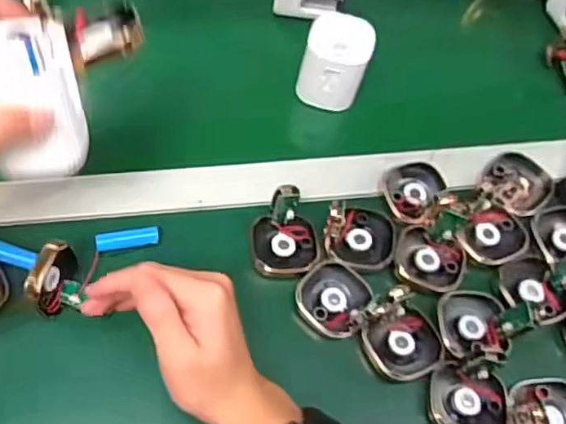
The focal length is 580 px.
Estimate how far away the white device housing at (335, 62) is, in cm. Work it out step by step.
Edges: (348, 14), (322, 111)
Physical size ≈ 8.9 cm
Size in the image = sqrt((348 - 322)^2 + (111 - 14)^2) = 100 px
Distance from the camera = focal length * physical size / size in the image = 580 * 8.9 / 100 = 51.6 cm
